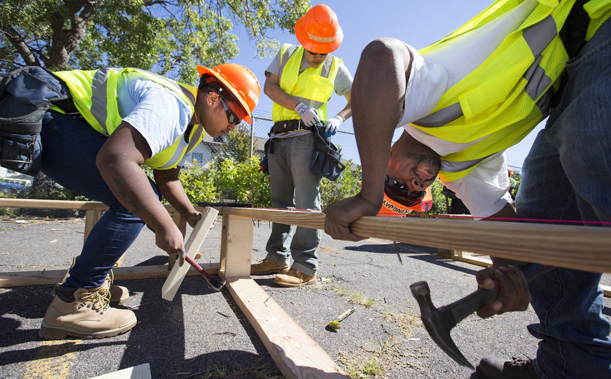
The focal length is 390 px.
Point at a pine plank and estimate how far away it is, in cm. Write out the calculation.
Pixel: (190, 252)
Edges: (164, 298), (213, 208)
Size in pixels = √((213 − 164)² + (298 − 208)²) = 102 px
Actual size ≈ 36.3 cm
Depth = focal length × actual size / size in pixels = 390 × 36.3 / 102 = 138.8 cm
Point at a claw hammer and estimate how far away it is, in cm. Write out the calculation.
Pixel: (459, 311)
Edges: (426, 328), (553, 266)
Size in pixels = √((553 − 426)² + (328 − 266)²) = 141 px
Actual size ≈ 26.3 cm
Depth = focal length × actual size / size in pixels = 390 × 26.3 / 141 = 72.7 cm
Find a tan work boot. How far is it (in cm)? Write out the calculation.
Pixel: (83, 315)
Edges: (44, 315), (135, 315)
Size in pixels = 135 − 44 = 91 px
Actual size ≈ 28.3 cm
Depth = focal length × actual size / size in pixels = 390 × 28.3 / 91 = 121.3 cm
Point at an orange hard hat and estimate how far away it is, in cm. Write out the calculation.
Pixel: (236, 86)
Edges: (217, 66), (255, 106)
Size in pixels = √((255 − 217)² + (106 − 66)²) = 55 px
Actual size ≈ 21.1 cm
Depth = focal length × actual size / size in pixels = 390 × 21.1 / 55 = 149.6 cm
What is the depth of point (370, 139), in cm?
79.5
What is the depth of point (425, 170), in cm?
103.5
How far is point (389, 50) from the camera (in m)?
0.785
